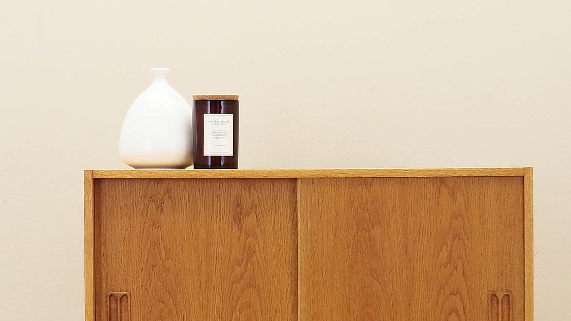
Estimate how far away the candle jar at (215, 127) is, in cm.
197.9
